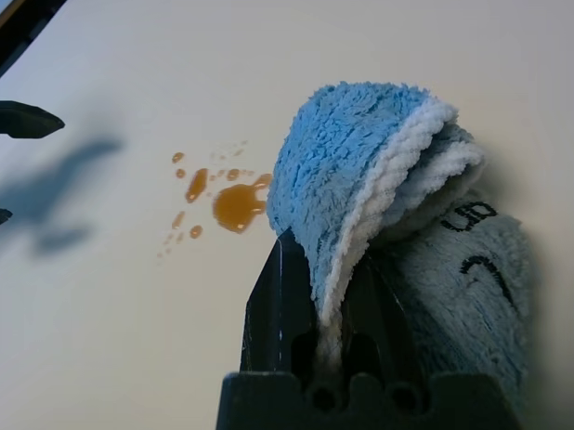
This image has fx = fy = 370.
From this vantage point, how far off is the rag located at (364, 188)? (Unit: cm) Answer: 9.2 cm
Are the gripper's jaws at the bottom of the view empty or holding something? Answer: They are holding a blue cloth with a white edge.
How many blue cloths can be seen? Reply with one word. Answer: One
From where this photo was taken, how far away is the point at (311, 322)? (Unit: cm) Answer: 8.1 cm
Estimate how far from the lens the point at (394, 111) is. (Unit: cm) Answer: 10.4 cm
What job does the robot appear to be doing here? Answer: Wiping up a spill
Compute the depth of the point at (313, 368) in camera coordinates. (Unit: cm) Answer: 8.0 cm
